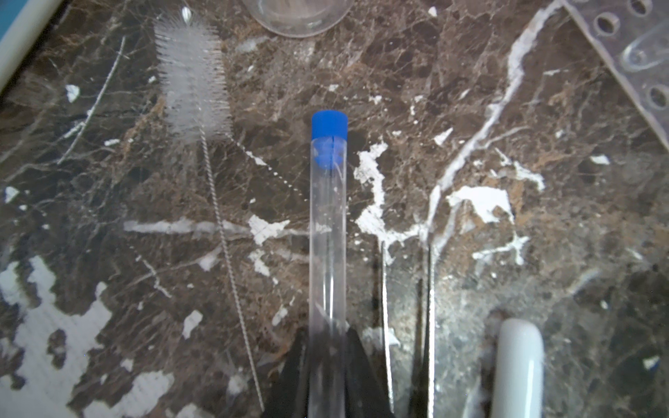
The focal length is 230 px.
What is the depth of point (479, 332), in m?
0.098
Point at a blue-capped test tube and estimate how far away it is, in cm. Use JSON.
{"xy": [328, 122], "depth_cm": 9.5}
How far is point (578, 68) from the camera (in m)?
0.111
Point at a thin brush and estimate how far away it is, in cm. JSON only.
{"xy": [179, 79], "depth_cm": 11.4}
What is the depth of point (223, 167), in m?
0.109
